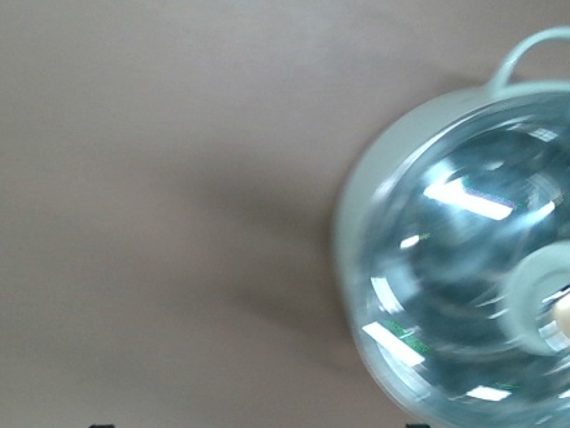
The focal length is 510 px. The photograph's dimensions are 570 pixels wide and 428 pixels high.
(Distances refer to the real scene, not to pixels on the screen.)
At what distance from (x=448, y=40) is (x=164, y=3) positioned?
233mm

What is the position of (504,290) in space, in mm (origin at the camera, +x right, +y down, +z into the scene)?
(129, 45, 292)

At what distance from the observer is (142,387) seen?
0.494 meters

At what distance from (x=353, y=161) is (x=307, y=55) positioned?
0.097 m

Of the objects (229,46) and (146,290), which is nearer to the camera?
(229,46)

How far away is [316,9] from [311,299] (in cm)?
25.2

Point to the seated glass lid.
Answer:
[538,306]

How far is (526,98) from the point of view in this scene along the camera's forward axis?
298 millimetres

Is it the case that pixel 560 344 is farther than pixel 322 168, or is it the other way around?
pixel 322 168

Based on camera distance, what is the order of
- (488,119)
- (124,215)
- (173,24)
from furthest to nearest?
1. (124,215)
2. (173,24)
3. (488,119)

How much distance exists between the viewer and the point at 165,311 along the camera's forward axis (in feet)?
1.563

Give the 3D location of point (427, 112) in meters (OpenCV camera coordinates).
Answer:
(0.098, -0.070, 0.351)

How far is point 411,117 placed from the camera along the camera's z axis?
0.378 m

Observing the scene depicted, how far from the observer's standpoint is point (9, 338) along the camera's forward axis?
48.5 centimetres

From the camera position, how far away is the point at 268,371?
0.488 meters

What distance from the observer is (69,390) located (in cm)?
49.7

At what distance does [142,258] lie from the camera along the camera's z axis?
1.526 feet

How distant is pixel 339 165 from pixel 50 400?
0.370 m
